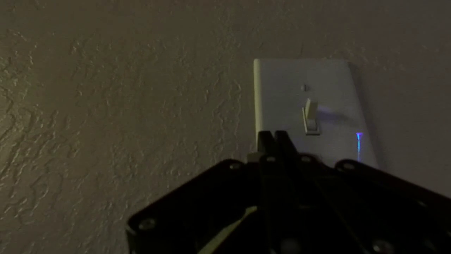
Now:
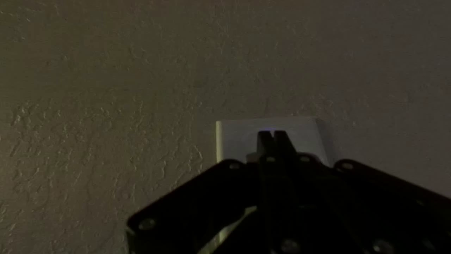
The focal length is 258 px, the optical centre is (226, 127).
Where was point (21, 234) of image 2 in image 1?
[86, 139]
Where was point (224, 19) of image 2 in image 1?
out of view
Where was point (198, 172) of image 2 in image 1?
[238, 101]
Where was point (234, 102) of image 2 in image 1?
[270, 45]
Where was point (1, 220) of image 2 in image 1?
[68, 128]
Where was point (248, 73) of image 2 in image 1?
[285, 20]
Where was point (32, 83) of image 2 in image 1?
[84, 20]
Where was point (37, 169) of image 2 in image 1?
[95, 91]
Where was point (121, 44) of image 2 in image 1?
out of view
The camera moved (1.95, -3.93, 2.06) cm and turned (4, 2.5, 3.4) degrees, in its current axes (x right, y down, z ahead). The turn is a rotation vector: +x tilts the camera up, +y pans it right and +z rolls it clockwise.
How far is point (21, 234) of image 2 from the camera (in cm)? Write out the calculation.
Same point in image 1: (86, 139)
Lens distortion: small
Without the rotation = (86, 139) rotated by (-4, -2.5, -3.4) degrees = (72, 167)
Shift in y = 167 − 234 = -67 px
Pixels from centre = 167 − 127 = 40 px
Depth = (focal length × move down − pixels from centre × move ahead) ÷ shift = (258 × (-3.93) − 40 × 2.06) ÷ (-67) = (-1013.94 − 82.4) ÷ (-67) = -1096.34 ÷ (-67) = 16.4 cm
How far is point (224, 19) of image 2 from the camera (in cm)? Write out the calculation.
Same point in image 1: out of view, so can't triangulate
Estimated depth ≈ 29.2 cm
